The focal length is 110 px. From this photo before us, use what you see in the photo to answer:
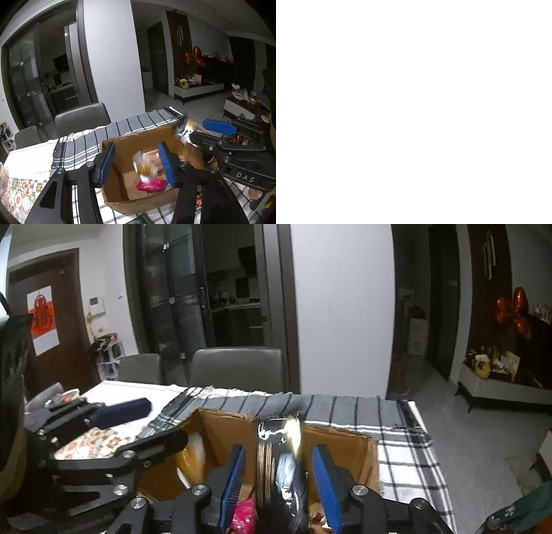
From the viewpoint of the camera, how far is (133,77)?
126.0cm

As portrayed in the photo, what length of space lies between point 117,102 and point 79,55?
79.9 centimetres

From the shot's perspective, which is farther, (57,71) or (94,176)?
(57,71)

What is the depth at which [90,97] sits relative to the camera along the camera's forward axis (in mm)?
1244

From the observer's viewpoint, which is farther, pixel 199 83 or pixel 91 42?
pixel 199 83

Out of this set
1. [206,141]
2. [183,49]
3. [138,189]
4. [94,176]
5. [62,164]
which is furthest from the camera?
[183,49]

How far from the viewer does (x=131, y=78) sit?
49.69 inches

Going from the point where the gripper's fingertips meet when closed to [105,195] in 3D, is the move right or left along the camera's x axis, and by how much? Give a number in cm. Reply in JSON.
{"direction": "left", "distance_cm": 4.6}

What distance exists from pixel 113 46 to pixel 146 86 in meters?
2.542

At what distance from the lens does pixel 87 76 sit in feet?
3.520

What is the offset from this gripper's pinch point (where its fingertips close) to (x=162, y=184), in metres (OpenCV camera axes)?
(0.070, 0.147, 0.107)

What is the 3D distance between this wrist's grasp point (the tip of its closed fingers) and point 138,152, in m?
0.141

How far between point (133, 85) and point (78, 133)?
97.0 cm

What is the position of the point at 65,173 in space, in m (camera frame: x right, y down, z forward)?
(-0.057, 0.046, 0.062)

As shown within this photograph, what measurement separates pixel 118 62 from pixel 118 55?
0.088m

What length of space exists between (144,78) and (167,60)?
1.163 metres

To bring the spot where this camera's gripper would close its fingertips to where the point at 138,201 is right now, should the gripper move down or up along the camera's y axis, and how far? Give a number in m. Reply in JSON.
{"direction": "down", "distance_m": 0.078}

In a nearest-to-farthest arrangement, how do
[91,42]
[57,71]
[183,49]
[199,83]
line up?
[91,42], [183,49], [199,83], [57,71]

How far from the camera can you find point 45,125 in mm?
1206

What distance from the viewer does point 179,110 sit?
202.6 centimetres

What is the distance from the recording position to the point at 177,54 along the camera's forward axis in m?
2.003

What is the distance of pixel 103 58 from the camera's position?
1.033m

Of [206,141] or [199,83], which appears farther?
[199,83]

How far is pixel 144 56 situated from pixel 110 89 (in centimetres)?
260.9

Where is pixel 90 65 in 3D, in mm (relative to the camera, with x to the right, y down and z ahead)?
(-528, -593, 1023)

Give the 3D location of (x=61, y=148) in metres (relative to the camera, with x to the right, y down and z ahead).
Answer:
(-0.389, 0.161, 0.430)

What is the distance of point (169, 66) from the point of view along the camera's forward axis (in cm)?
233.4
